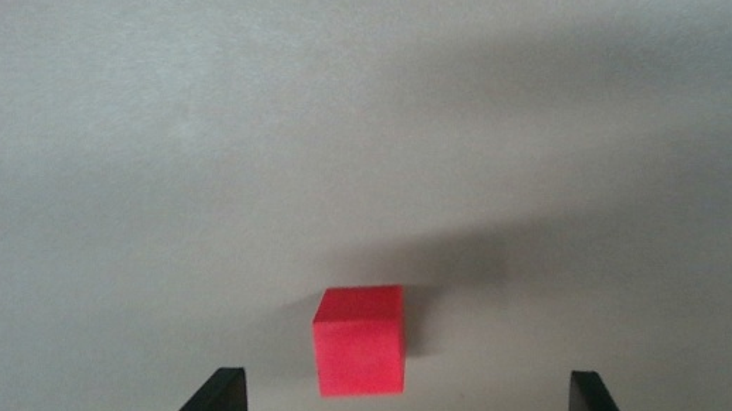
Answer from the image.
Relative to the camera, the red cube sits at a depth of 204 mm.
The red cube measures 34 mm across.
